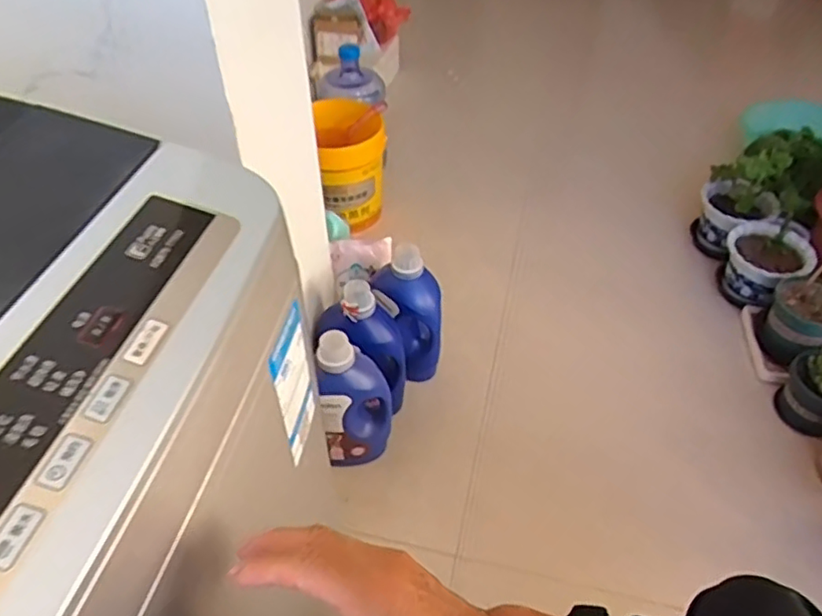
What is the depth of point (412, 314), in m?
1.22
